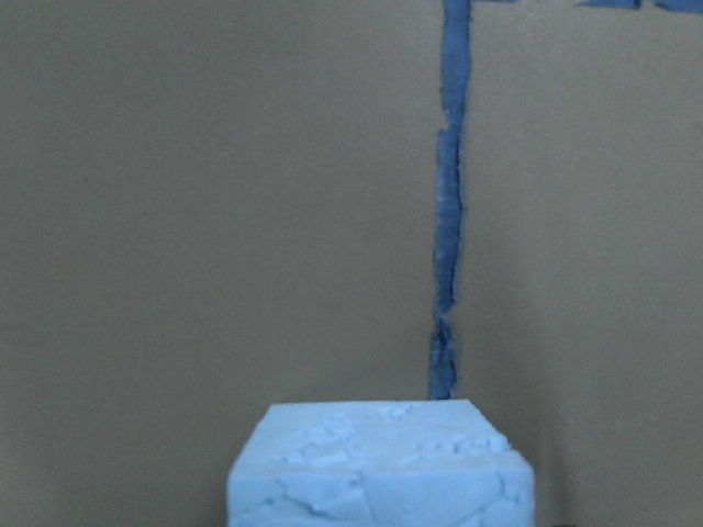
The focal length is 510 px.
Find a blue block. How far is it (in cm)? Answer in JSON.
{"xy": [371, 463], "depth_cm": 10.4}
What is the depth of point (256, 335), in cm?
16.2
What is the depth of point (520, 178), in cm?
16.5
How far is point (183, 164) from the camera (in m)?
0.162
